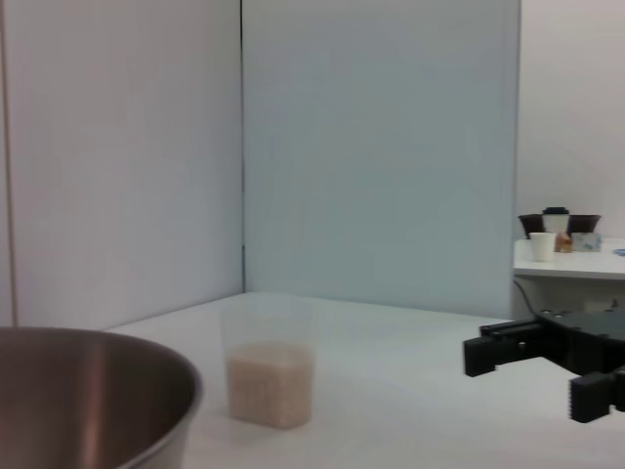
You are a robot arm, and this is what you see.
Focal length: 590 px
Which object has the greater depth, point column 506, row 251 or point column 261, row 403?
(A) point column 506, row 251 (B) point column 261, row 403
A
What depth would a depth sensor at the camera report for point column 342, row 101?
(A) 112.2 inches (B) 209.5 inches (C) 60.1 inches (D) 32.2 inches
D
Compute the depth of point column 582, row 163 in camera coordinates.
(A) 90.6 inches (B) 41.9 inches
A
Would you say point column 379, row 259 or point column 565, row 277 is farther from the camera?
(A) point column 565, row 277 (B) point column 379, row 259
A
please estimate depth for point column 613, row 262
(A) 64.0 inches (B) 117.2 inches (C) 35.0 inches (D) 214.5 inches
A
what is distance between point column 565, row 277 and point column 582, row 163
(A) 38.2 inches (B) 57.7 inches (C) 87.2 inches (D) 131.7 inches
A
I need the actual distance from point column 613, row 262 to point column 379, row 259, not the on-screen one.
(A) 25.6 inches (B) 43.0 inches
B
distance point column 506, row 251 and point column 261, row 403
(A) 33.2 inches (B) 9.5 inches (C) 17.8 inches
C
